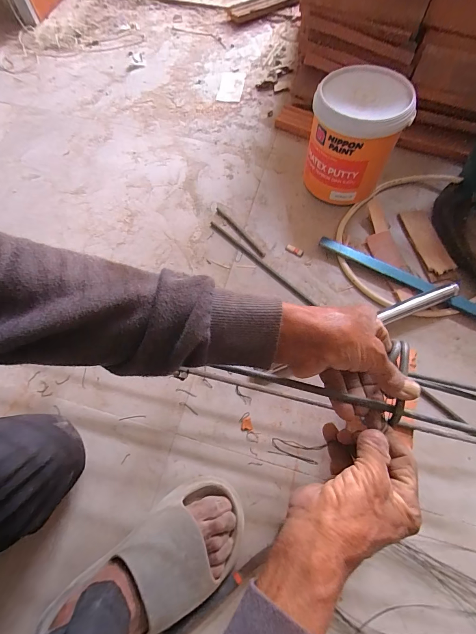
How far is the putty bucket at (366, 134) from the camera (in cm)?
54.9
